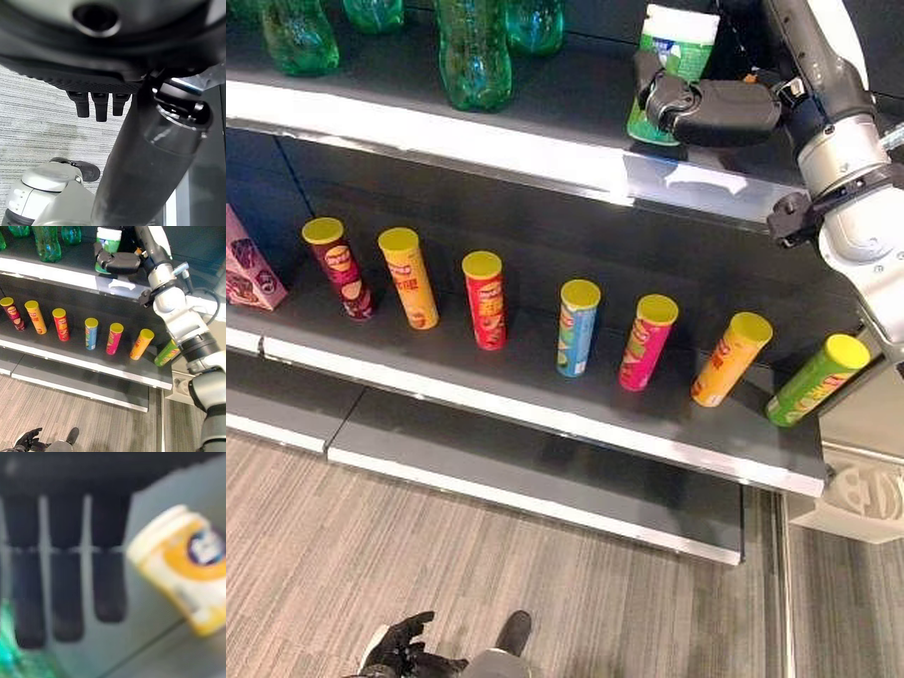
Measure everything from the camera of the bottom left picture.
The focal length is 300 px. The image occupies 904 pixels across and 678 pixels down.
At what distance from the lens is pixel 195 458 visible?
65mm

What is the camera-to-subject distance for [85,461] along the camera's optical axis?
0.199 feet

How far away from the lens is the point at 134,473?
6.7 centimetres

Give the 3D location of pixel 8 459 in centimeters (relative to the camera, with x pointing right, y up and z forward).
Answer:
(-2.1, 2.1, 5.6)

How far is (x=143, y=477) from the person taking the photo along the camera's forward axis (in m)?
0.07

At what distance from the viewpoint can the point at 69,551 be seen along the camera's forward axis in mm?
105

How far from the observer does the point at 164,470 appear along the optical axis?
2.64 inches

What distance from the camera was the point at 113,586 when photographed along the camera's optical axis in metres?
0.11

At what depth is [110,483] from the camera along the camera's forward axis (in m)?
0.07

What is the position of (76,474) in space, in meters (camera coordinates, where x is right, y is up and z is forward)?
(-0.008, 0.020, 0.065)

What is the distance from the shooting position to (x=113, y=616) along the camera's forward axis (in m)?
0.11
